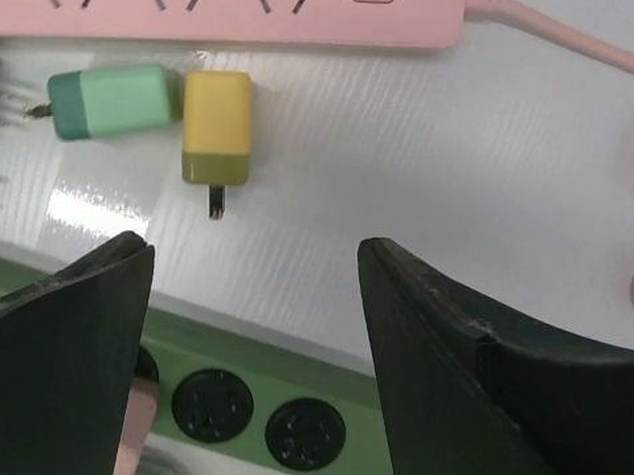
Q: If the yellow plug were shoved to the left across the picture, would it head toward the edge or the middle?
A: the edge
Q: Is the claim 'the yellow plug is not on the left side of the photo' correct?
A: no
